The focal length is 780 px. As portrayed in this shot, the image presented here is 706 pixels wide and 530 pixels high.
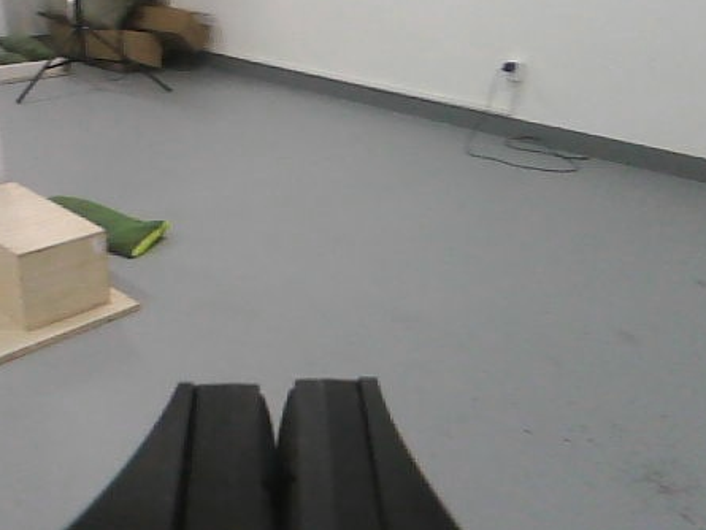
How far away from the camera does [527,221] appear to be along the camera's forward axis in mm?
2753

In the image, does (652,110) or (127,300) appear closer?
(127,300)

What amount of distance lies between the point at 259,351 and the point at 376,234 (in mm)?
824

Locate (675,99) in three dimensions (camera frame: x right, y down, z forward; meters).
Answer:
(1.270, -0.663, 3.291)

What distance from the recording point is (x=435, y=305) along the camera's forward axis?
2.143 metres

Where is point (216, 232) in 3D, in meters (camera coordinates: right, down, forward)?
(-0.438, -0.104, 2.500)

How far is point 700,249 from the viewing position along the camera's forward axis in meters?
2.618

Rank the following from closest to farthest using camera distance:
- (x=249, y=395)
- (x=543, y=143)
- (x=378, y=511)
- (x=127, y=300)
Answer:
(x=378, y=511), (x=249, y=395), (x=127, y=300), (x=543, y=143)

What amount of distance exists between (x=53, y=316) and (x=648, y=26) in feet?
8.466

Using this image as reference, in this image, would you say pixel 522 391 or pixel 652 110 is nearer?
pixel 522 391

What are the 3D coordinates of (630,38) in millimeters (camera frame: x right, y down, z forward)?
(1112, -917, 3313)

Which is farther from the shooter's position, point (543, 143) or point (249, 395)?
point (543, 143)

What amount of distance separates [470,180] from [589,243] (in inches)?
25.53

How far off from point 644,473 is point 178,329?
106.2cm

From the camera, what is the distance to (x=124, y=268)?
7.292 feet

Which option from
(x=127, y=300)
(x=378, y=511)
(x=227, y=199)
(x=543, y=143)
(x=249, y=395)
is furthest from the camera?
(x=543, y=143)

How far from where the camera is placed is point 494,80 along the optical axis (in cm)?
372.9

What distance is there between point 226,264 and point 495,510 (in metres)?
1.129

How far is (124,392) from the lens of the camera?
1.675 metres

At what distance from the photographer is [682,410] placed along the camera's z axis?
178.8 cm

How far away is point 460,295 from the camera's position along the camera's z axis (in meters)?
2.204

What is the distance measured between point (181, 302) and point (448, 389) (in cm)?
73.8

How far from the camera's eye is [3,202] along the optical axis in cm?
203.5
